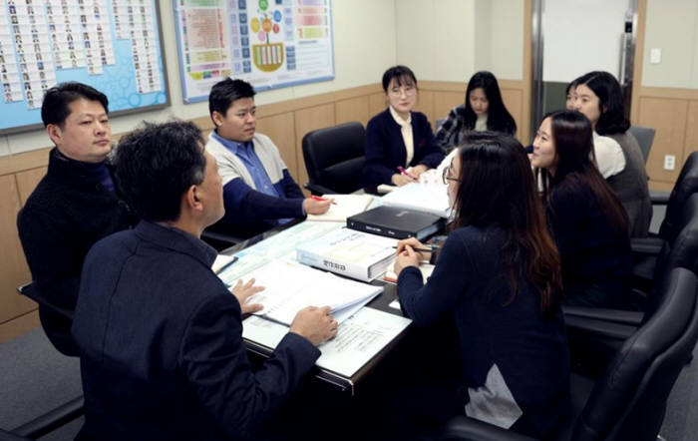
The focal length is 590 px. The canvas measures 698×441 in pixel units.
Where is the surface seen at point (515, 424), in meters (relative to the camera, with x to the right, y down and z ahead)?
(0.41, 0.50, 1.45)

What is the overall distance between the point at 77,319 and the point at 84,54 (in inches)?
90.4

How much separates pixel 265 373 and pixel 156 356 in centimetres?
25

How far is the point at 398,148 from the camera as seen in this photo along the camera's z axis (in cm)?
333

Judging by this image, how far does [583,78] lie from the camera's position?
2.97 metres

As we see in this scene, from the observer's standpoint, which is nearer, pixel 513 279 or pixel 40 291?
pixel 513 279

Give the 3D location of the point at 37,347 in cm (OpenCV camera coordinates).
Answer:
(-159, 65, 301)

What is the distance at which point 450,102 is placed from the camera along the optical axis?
17.9 ft

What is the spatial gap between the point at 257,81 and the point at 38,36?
1615mm

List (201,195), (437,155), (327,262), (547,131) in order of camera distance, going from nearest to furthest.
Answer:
1. (201,195)
2. (327,262)
3. (547,131)
4. (437,155)

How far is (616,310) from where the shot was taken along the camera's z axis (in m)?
1.79

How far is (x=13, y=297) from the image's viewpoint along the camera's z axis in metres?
3.05

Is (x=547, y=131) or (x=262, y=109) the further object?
(x=262, y=109)

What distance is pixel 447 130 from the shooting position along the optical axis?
3918 millimetres

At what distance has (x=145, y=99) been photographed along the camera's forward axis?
351 centimetres

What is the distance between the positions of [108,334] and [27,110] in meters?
2.24

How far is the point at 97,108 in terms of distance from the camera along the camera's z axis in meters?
2.14

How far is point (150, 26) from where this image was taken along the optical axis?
3.49 meters

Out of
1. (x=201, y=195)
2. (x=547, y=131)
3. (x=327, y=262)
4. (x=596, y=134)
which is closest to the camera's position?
(x=201, y=195)

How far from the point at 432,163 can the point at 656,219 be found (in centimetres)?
213

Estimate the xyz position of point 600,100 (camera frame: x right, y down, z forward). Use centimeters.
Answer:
(123, -59, 288)

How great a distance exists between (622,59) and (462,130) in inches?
77.1

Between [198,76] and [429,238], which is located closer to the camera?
[429,238]
